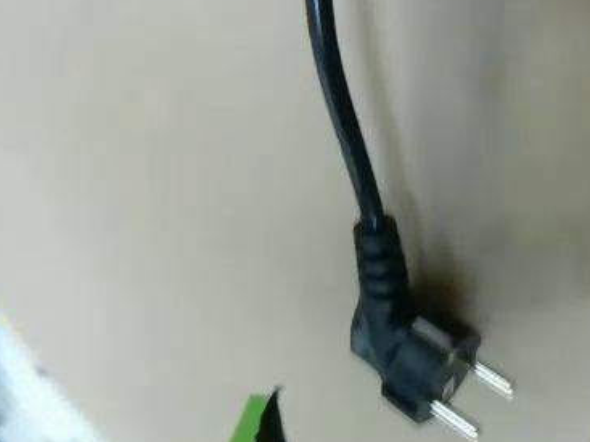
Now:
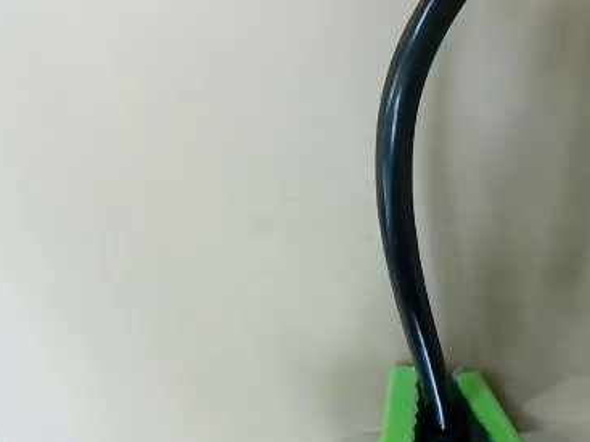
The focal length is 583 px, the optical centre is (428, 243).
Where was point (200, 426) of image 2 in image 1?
[234, 298]
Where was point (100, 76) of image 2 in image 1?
out of view
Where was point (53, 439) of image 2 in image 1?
[98, 350]
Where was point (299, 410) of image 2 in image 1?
[322, 262]
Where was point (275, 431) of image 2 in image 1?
[302, 288]
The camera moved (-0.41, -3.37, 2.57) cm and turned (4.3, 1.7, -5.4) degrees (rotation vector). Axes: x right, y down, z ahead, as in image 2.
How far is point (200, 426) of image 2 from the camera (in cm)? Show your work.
Match in image 1: (234, 298)
Lens distortion: too large to triangulate
Depth by eye: about 18.4 cm
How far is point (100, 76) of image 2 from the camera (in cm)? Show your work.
Match in image 1: out of view, so can't triangulate
Depth by eye: about 14.4 cm
